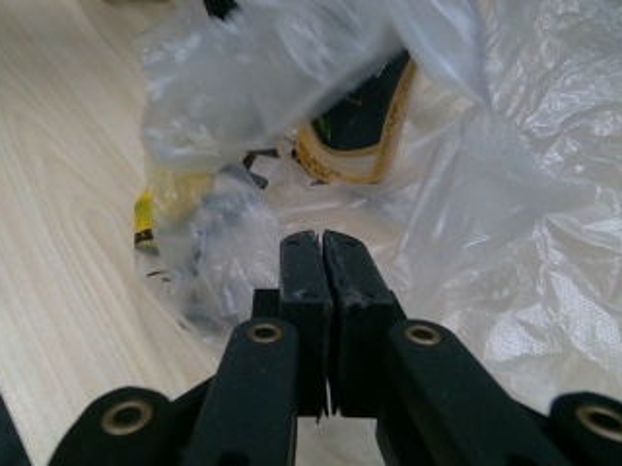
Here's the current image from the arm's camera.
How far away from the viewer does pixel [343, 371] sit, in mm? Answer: 77
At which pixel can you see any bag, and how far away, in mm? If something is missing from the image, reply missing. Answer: [545, 195], 246 millimeters
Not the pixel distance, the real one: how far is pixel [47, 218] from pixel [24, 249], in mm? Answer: 20
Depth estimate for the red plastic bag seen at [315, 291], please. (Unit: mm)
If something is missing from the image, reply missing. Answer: missing
